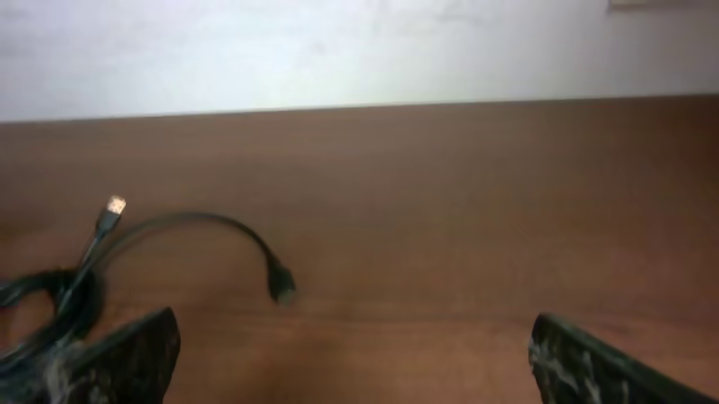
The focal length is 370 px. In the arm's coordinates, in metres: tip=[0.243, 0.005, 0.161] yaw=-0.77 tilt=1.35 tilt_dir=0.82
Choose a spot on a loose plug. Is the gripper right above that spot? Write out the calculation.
Loose plug: pixel (282, 285)
Going straight down, the gripper lands: below the picture
Error right in the picture ≈ -0.075 m
Error up in the picture ≈ 0.150 m
Picture right, in the arm's axes = (cos(yaw), sin(yaw)) = (cos(-0.77), sin(-0.77)) = (0.718, -0.696)
Picture up, in the arm's axes = (-sin(yaw), cos(yaw)) = (0.696, 0.718)
Move = error right × picture right + error up × picture up = -0.075 × (0.718, -0.696) + 0.150 × (0.696, 0.718) = (0.051, 0.160) m
Target = tip + move = (0.243, 0.005) + (0.051, 0.160) = (0.294, 0.165) m
Length of the move = √(0.051² + 0.160²) = 0.168 m
Lined up (within 0.02 m)? 0.168 ≥ 0.02, so no
